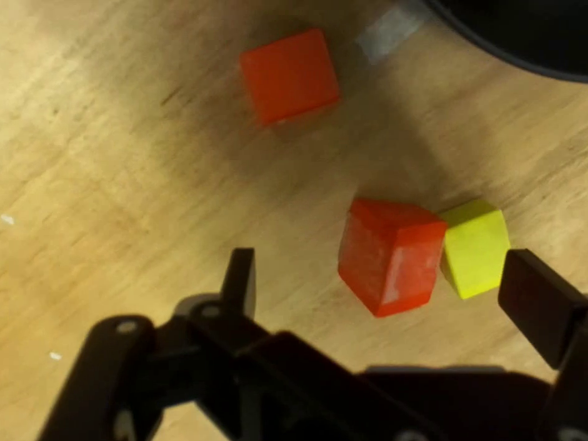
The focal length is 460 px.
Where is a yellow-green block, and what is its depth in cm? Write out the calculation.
Position in the image: (477, 239)
Edge pixels: (466, 203), (487, 290)
Span in pixels = sqrt((487 - 466)^2 + (290 - 203)^2) = 89 px
Real span: about 4.0 cm
Depth = focal length * real span / span in pixels = 460 * 4.0 / 89 = 20.7 cm
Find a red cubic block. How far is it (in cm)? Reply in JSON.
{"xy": [391, 244], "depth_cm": 17.9}
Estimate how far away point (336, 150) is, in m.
0.202
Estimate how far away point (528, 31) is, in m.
0.164
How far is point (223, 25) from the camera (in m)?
0.181
